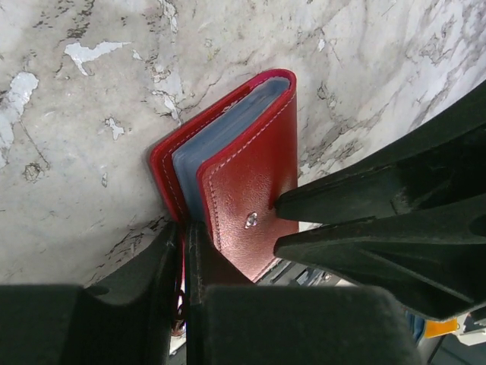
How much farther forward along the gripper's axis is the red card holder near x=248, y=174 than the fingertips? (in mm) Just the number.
13
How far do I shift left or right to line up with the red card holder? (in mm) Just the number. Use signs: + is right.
+28
